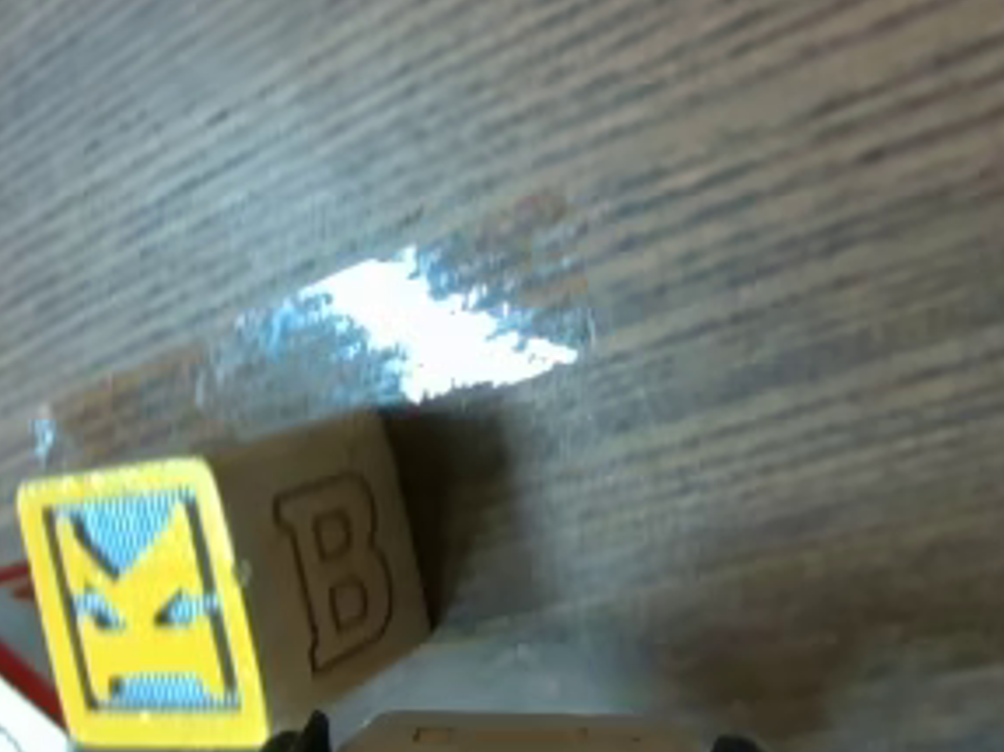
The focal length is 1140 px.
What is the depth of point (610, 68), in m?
0.117
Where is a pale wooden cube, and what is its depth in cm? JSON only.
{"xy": [225, 557], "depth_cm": 10.9}
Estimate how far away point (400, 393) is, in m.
0.134
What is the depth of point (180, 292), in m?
0.148
